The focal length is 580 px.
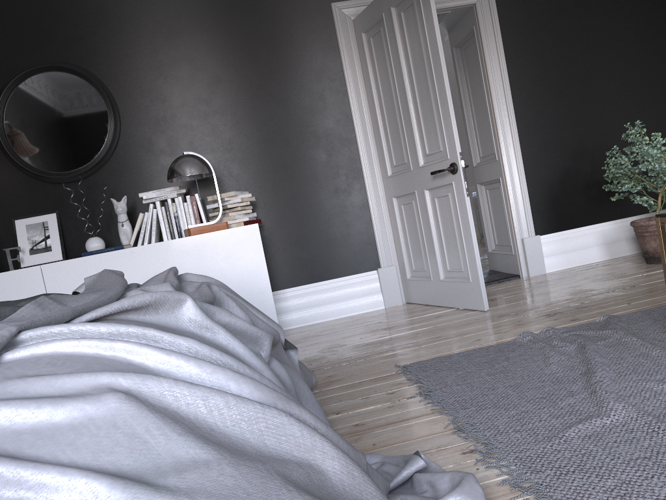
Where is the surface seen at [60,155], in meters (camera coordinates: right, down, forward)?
(-2.09, -0.81, 4.43)

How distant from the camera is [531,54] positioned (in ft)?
16.2

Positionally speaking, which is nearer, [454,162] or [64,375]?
[64,375]

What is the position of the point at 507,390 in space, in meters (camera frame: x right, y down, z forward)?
(0.69, 0.51, 2.29)

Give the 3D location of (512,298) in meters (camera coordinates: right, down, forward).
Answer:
(1.31, 0.27, 4.19)

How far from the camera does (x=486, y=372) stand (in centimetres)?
257

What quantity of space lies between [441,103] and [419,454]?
272 cm

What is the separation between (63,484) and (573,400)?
179 centimetres

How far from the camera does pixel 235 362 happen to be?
4.15 feet

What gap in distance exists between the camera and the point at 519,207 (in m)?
4.99

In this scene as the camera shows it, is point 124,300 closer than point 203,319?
Yes

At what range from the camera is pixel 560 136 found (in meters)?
5.01

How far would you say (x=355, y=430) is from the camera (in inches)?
86.9

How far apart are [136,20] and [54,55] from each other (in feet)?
2.24

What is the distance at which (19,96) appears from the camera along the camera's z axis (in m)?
4.37

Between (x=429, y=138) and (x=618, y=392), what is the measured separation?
98.0 inches

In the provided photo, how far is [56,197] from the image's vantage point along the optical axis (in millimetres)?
4467

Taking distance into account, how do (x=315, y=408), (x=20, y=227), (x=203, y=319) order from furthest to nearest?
(x=20, y=227) → (x=315, y=408) → (x=203, y=319)

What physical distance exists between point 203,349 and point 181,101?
3744 millimetres

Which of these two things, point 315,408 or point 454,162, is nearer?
point 315,408

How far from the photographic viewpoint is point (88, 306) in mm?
1513

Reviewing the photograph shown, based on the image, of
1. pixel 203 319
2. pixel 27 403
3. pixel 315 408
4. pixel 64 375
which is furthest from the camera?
pixel 315 408

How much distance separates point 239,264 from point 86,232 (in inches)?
46.4
